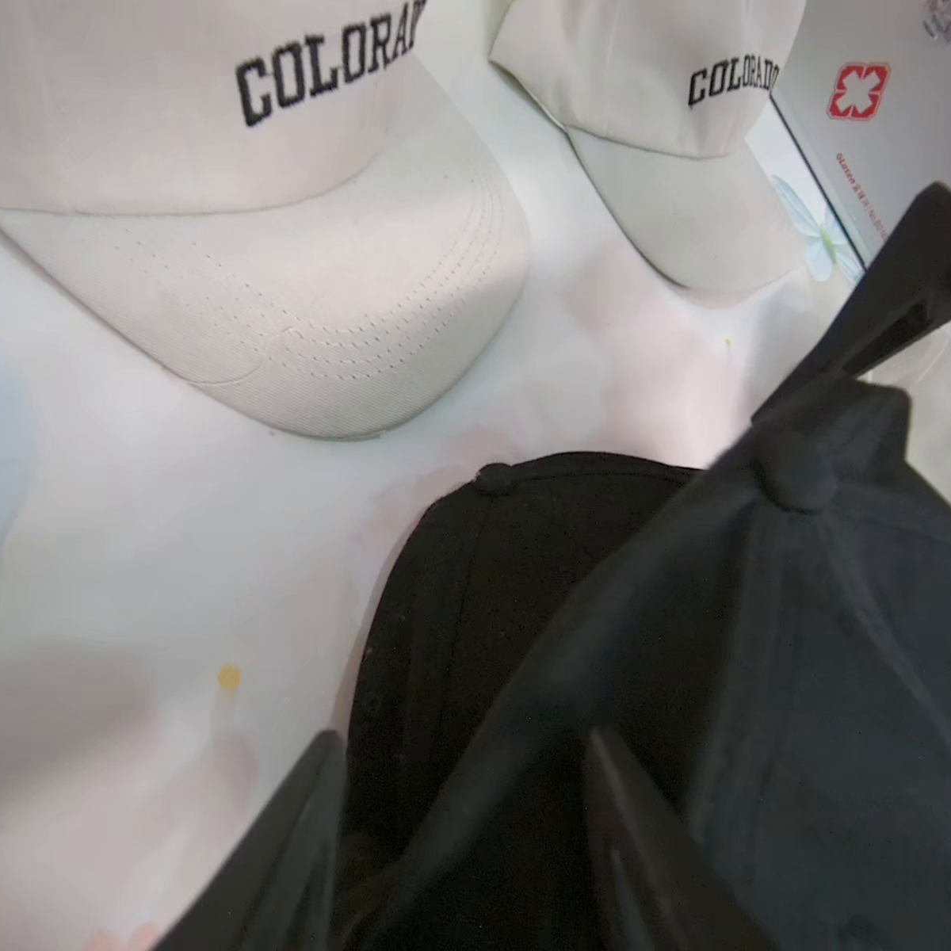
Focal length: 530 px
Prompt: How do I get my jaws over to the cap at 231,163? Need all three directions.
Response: left by 7.1 cm, up by 9.0 cm, forward by 11.6 cm

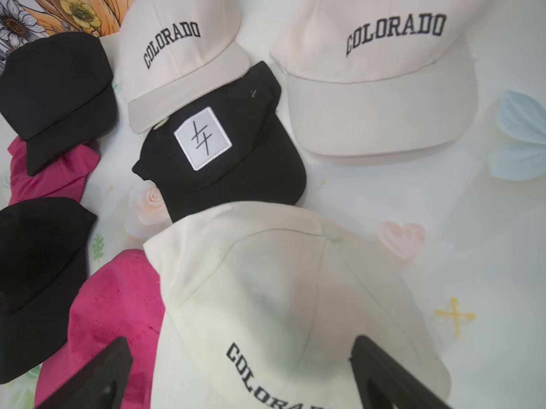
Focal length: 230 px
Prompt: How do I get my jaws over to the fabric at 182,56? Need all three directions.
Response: left by 8.0 cm, up by 12.6 cm, forward by 28.9 cm

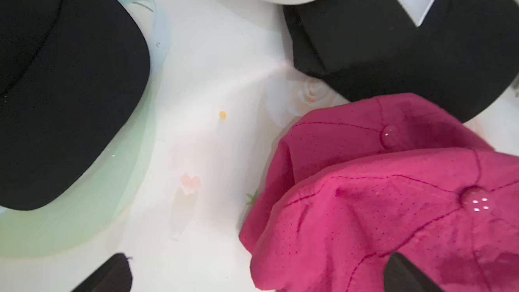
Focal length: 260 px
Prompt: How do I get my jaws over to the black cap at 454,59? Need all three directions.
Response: right by 16.7 cm, up by 2.9 cm, forward by 16.1 cm

